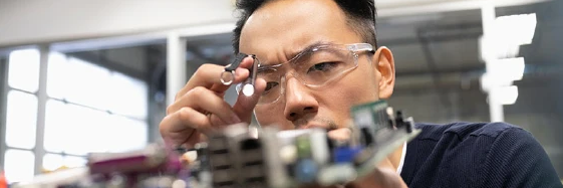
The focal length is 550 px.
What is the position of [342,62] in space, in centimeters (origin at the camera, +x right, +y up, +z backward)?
(13, 7, -119)

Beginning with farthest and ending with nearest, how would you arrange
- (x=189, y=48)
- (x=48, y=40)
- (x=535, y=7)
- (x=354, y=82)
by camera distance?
(x=189, y=48) > (x=48, y=40) > (x=535, y=7) > (x=354, y=82)

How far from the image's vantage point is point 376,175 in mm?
642

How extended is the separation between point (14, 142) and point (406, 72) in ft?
15.6

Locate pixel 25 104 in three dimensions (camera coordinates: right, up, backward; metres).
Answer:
(-2.05, -0.08, -4.40)

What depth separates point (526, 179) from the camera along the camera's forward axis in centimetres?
112

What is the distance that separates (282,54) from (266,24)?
14 cm

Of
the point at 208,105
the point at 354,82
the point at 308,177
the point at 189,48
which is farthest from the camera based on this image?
the point at 189,48

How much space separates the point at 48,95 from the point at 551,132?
421cm

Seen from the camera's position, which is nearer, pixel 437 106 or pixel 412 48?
pixel 412 48

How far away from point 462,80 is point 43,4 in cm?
522

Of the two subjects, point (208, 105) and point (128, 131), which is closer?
point (208, 105)

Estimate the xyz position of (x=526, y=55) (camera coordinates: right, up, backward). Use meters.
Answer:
(1.73, 0.27, -3.89)

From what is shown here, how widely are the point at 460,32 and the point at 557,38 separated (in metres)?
3.70

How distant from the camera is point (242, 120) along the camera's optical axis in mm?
942

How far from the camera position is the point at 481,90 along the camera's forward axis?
7572 mm

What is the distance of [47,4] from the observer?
4086 millimetres

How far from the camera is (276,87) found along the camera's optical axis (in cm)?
115

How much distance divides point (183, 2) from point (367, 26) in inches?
103

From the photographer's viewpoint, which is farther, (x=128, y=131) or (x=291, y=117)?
(x=128, y=131)

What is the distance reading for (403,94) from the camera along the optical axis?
7.98 metres

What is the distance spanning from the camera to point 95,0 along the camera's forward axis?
3.99 m

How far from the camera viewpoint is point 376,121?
584 millimetres
